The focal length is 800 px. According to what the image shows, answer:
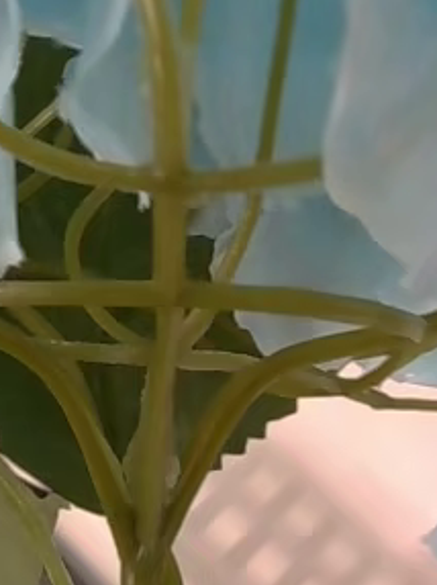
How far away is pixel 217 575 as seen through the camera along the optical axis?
14.97 inches

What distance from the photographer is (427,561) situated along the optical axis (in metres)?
0.411

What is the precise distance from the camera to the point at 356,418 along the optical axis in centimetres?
40.4

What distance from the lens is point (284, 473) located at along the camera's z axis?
0.431 metres
